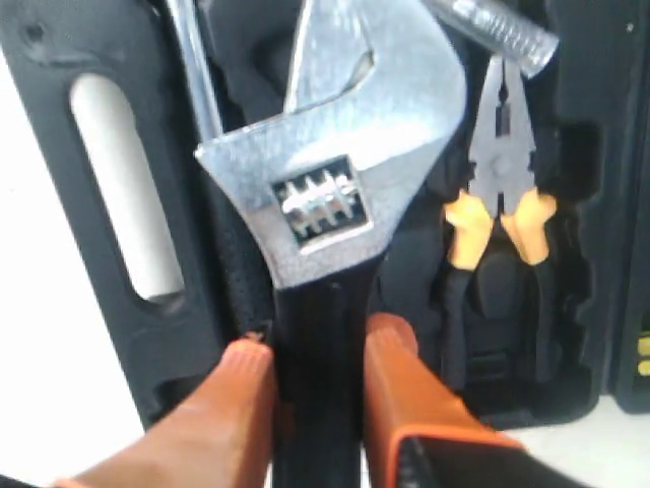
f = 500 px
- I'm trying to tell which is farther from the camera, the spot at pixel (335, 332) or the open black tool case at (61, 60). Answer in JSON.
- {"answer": "open black tool case at (61, 60)"}
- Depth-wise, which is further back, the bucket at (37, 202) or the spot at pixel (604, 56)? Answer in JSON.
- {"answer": null}
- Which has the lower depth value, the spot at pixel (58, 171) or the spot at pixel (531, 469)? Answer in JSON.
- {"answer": "spot at pixel (531, 469)"}
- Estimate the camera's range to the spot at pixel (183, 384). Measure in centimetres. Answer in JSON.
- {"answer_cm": 22}
